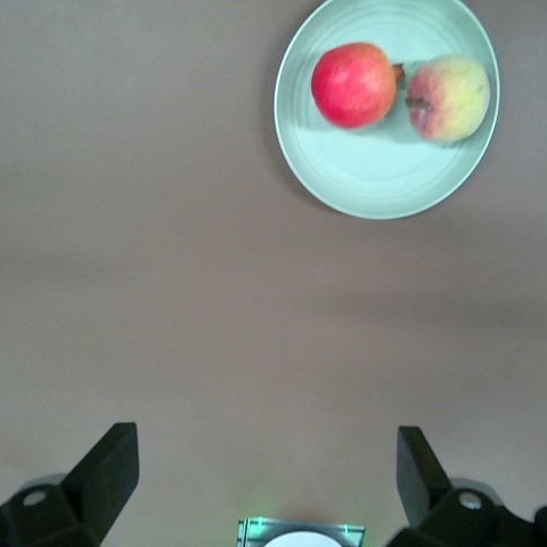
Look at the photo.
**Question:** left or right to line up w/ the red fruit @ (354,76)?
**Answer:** Right

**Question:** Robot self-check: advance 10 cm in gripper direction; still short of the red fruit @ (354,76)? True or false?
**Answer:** True

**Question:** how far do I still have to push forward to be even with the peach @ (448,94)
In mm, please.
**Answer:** Approximately 249 mm

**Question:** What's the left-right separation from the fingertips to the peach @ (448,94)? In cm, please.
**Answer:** Right by 14.5 cm

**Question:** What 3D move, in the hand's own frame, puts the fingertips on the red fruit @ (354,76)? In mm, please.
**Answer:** Right by 61 mm, up by 207 mm and forward by 246 mm

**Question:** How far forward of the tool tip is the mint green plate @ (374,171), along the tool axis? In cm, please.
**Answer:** Approximately 33.3 cm

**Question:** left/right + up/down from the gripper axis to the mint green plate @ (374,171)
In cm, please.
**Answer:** Right by 9.4 cm and up by 13.5 cm

